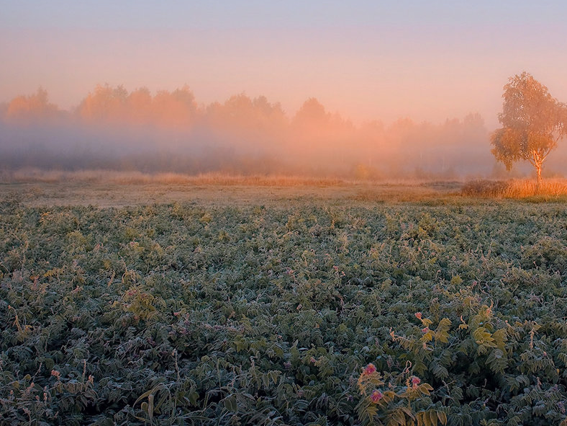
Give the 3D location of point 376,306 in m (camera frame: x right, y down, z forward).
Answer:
(1.08, 1.08, 6.27)

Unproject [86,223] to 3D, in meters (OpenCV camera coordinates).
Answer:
(-4.87, 0.27, 14.31)

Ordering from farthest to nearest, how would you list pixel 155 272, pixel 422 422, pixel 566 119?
pixel 566 119, pixel 155 272, pixel 422 422

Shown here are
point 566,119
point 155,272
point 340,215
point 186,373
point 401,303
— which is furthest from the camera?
point 566,119

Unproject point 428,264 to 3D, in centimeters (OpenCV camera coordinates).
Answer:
(216, 76, 804)

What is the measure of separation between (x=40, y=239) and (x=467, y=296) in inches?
362

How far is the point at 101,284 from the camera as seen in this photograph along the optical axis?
7909mm

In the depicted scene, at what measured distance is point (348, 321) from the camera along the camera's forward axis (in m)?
5.99

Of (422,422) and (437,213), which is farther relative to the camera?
(437,213)

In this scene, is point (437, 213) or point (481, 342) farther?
point (437, 213)

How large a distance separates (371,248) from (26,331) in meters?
5.38

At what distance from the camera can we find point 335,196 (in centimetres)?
2360

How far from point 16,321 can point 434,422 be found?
183 inches

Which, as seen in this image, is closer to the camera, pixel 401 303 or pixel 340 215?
pixel 401 303

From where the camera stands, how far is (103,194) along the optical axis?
961 inches

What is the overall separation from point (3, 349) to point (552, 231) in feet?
33.2

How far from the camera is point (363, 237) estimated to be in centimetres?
1079

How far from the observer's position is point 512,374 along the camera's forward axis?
14.9 ft

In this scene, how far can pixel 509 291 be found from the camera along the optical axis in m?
6.52

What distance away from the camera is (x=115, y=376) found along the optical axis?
16.2 feet

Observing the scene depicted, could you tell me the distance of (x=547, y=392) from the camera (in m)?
3.84

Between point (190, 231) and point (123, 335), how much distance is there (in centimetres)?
694

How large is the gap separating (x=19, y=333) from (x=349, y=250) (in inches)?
210
